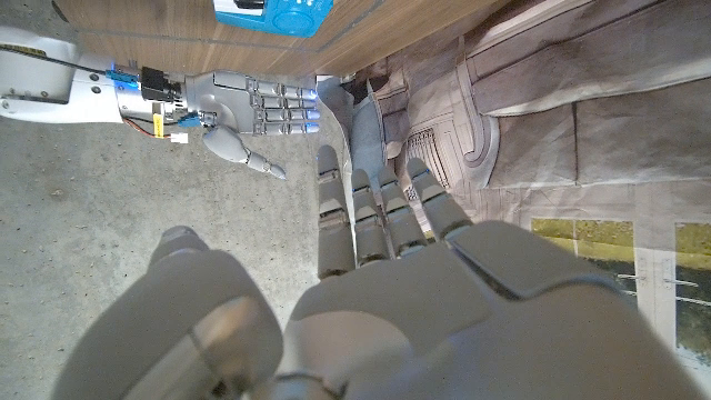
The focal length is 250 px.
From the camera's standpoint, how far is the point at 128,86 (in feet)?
0.991

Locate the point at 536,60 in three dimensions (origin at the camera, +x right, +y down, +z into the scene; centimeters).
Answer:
(39.3, -28.1, 52.5)

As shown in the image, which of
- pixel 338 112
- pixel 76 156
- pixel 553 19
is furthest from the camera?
pixel 338 112

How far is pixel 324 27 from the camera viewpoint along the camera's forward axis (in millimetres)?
547

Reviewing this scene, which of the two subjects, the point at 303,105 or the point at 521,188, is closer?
the point at 303,105

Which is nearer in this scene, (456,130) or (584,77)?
(584,77)

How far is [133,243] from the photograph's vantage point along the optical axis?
673 mm

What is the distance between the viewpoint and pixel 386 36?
2.072ft

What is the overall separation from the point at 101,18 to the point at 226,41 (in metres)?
0.200

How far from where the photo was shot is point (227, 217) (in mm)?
792

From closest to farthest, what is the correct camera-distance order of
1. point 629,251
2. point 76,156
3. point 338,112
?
1. point 629,251
2. point 76,156
3. point 338,112

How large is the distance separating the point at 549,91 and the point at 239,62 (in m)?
0.745

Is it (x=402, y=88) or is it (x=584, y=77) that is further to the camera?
(x=402, y=88)

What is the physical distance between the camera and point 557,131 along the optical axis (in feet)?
1.631

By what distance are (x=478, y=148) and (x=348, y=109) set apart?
0.520 metres

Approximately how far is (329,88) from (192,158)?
0.526m

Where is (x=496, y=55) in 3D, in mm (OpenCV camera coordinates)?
(323, -306, 550)

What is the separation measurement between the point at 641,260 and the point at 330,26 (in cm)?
70.3

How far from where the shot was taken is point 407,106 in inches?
29.90

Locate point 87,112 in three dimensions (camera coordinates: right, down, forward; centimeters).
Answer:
(-31.2, -10.1, 29.6)

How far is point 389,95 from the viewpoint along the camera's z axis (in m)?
0.833

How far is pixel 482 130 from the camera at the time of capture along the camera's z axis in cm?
62.5

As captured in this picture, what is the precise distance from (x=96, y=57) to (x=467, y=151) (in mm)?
718
